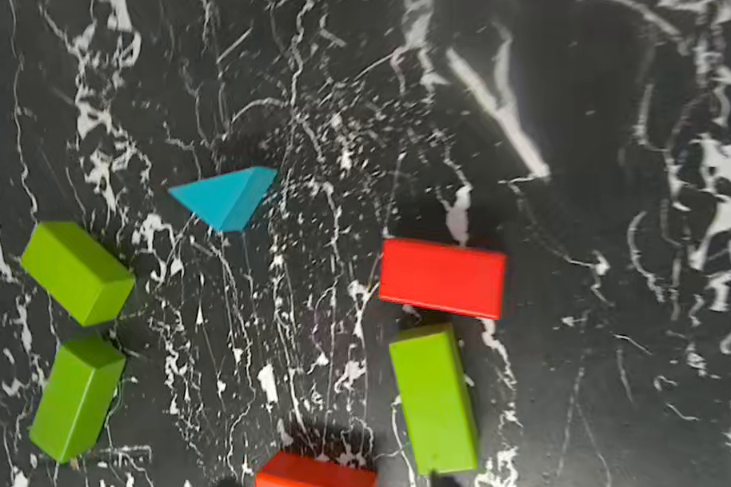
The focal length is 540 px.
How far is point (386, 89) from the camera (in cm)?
30.0
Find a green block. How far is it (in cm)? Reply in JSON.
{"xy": [424, 353], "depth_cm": 25.8}
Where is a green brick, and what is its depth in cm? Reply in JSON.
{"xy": [88, 363], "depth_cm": 31.9}
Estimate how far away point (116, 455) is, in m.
0.35
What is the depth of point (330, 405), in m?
0.30
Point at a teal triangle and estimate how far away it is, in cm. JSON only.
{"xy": [221, 200], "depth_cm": 29.3}
